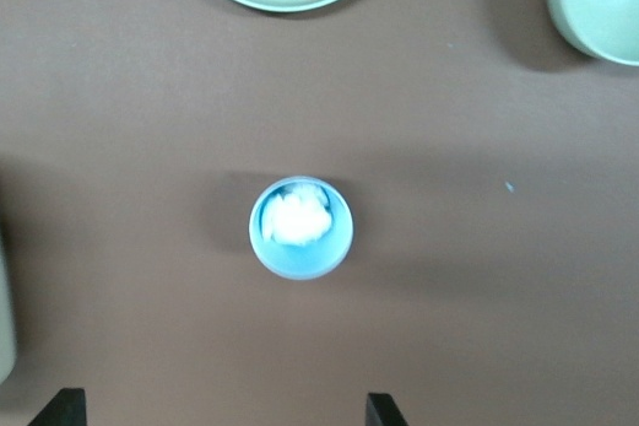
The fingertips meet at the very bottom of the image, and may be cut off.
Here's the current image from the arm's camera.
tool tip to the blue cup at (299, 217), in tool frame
Right 0.046m, then up 0.059m, then forward 0.237m.

